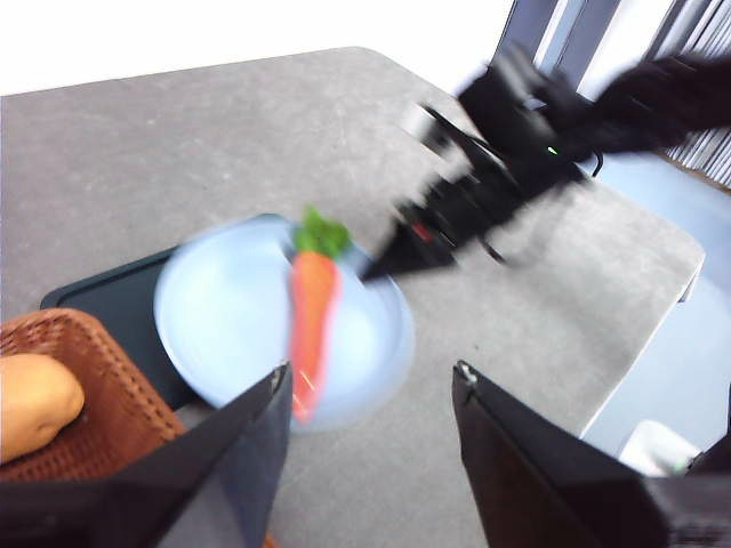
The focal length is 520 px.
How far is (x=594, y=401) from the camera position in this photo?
21.44 inches

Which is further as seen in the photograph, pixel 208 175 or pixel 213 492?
pixel 208 175

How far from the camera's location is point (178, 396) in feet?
1.388

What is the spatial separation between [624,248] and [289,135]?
0.532 metres

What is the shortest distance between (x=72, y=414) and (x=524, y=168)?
0.374 metres

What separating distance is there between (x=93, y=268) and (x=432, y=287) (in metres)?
0.356

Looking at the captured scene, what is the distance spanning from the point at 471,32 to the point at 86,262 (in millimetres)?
1233

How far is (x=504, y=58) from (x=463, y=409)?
355 millimetres

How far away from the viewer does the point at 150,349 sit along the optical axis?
17.59 inches

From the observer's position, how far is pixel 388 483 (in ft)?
1.375

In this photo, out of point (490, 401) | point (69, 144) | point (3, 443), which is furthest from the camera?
point (69, 144)

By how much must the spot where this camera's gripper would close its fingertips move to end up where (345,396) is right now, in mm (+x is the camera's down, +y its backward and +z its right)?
(83, -333, -26)

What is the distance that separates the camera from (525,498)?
0.083 m

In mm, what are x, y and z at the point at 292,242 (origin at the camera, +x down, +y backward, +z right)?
(-34, -547, -86)

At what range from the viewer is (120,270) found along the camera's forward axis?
50.2 cm

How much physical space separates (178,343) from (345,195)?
0.338 m

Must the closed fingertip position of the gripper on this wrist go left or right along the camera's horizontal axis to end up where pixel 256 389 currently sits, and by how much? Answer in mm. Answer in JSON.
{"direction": "left", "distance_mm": 25}

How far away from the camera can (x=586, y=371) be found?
0.573 meters

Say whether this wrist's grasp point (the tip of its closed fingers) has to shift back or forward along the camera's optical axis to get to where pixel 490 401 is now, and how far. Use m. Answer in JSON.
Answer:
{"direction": "back", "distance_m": 0.026}

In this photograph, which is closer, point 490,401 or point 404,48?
point 490,401

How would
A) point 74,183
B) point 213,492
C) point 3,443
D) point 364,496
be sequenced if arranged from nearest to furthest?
point 213,492
point 3,443
point 364,496
point 74,183

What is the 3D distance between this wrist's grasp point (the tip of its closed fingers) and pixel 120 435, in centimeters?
30.0

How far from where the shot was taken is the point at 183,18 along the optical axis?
80.2 cm

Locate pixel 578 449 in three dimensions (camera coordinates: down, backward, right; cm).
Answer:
(2.9, -8.7, 3.4)

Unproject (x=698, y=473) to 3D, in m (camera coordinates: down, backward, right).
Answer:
(0.175, -0.457, 0.285)

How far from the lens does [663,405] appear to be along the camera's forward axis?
1603 mm

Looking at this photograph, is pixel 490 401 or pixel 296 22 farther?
pixel 296 22
